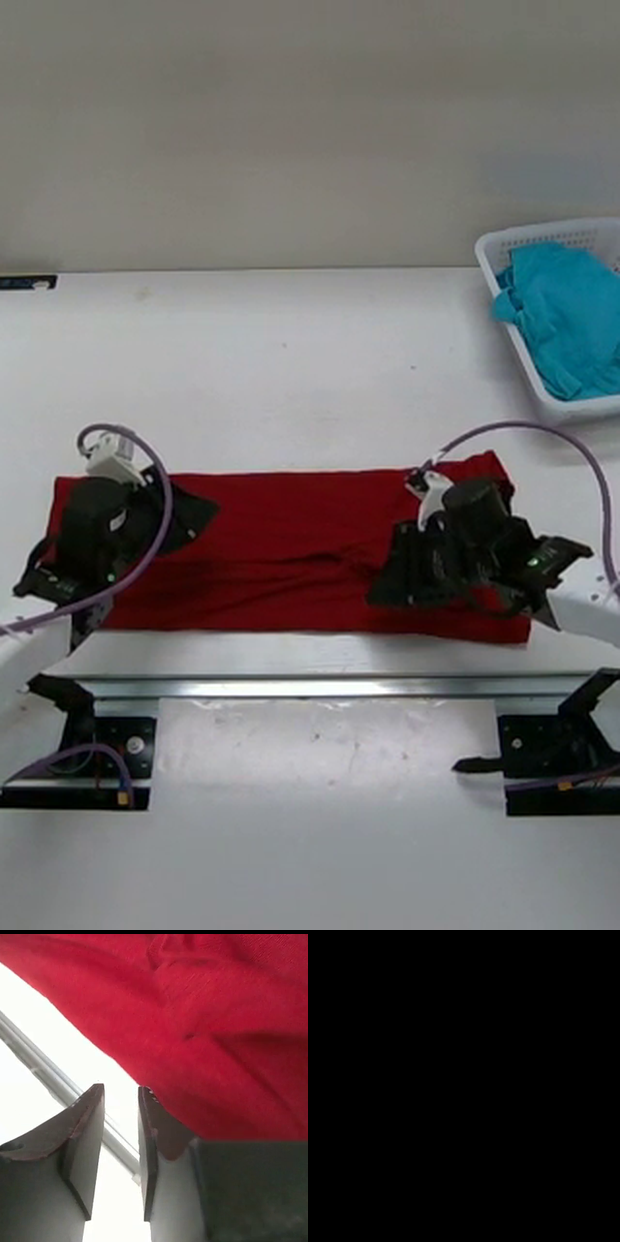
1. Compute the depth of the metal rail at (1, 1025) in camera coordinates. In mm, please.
Approximately 323 mm
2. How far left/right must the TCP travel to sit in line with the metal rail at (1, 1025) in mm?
135 mm to the left
